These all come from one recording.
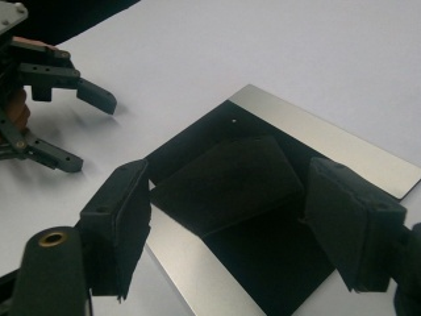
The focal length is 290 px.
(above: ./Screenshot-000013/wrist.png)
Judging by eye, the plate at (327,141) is 21cm from the camera.
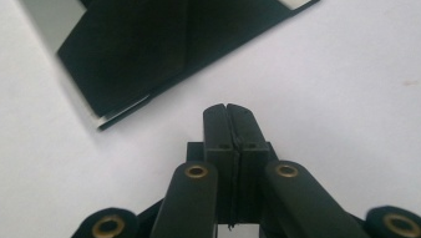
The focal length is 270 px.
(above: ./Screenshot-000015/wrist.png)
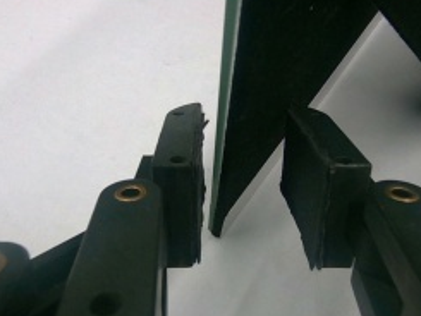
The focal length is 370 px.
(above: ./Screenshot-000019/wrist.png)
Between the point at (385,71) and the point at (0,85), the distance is 21cm.
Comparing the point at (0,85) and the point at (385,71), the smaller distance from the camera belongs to the point at (385,71).
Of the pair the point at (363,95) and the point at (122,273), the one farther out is the point at (363,95).
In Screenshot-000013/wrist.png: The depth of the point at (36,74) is 25cm.
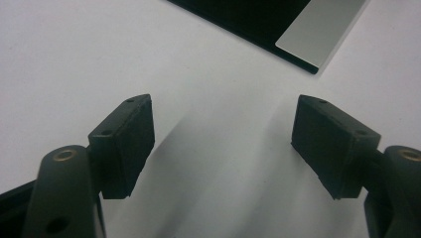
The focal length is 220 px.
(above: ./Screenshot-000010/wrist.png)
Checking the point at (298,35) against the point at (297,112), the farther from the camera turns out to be the point at (298,35).
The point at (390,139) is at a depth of 11cm.
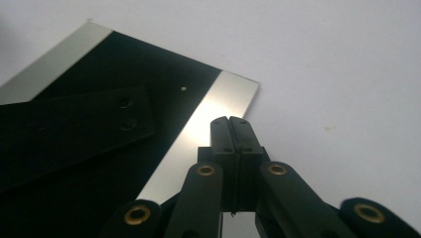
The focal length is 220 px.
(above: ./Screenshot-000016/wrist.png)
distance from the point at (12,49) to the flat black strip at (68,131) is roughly 12cm
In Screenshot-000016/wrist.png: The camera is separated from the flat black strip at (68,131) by 12cm.
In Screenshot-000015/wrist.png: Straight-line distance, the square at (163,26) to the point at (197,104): 5cm.
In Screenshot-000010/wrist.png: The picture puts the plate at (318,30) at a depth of 14cm.
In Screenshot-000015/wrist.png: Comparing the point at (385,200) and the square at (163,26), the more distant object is the square at (163,26).
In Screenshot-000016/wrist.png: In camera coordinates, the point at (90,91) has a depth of 15cm.
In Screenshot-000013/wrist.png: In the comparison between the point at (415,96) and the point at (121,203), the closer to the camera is the point at (121,203).
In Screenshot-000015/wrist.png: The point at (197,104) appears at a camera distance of 14cm.
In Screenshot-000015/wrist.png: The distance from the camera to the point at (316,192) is 6cm.
